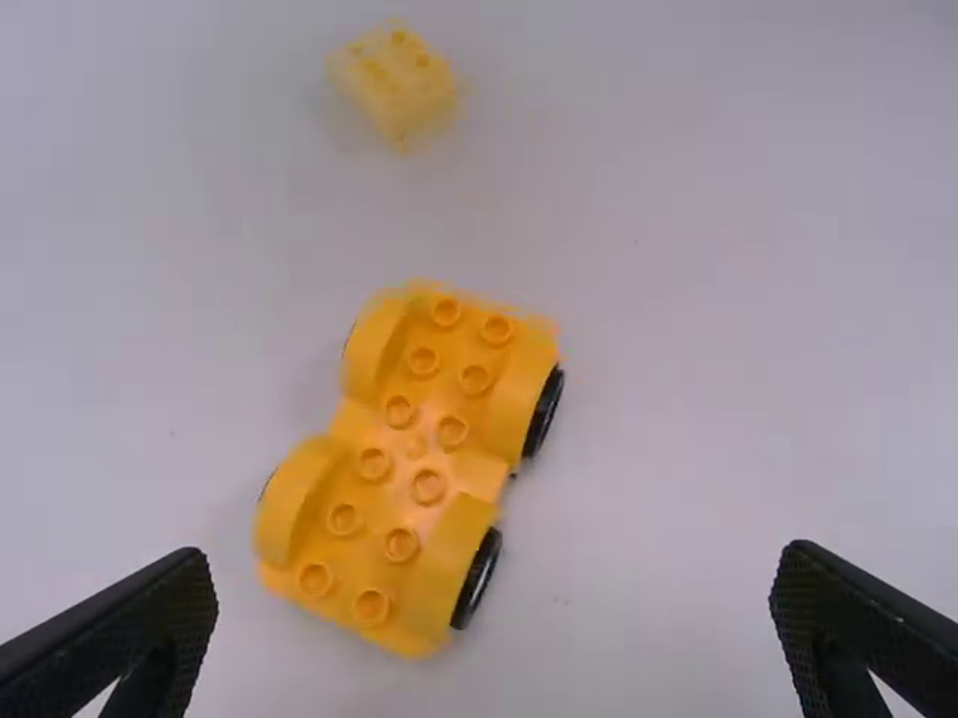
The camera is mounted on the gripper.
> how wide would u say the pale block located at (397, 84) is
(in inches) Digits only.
1.8
